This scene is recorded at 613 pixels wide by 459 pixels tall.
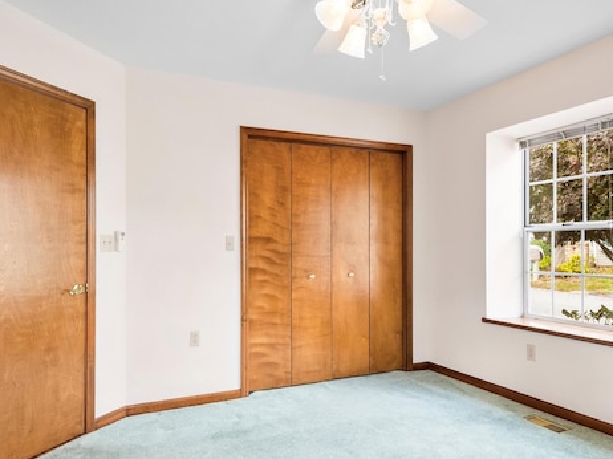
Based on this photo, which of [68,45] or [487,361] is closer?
[68,45]

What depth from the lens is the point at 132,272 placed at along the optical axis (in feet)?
9.93

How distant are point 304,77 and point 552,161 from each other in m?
1.99

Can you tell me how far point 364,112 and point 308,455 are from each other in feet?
8.95

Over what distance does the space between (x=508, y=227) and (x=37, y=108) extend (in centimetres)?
336

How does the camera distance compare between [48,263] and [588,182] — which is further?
[588,182]

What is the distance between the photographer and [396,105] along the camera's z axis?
389 cm

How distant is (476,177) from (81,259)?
9.66 feet

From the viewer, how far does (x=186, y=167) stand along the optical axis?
3192mm

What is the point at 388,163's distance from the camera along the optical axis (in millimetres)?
3971

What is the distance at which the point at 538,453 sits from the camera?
2309 millimetres

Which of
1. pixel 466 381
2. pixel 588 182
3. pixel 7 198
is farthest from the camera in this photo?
pixel 466 381

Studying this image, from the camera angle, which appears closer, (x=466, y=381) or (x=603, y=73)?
(x=603, y=73)

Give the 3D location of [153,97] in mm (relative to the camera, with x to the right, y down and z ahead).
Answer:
(-1077, -928, 3131)

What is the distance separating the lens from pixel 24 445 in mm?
2342

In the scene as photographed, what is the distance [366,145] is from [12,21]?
8.43 ft

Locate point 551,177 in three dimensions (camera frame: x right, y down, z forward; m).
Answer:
(1.88, -0.40, 3.33)

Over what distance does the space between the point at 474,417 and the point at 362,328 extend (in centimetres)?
122

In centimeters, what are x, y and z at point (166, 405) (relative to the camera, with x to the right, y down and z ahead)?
(-97, 123, 305)

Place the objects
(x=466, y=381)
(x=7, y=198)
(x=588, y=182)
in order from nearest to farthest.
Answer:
1. (x=7, y=198)
2. (x=588, y=182)
3. (x=466, y=381)

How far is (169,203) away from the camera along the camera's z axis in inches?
123

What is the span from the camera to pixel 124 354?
2.98 meters

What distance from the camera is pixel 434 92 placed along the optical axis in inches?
139
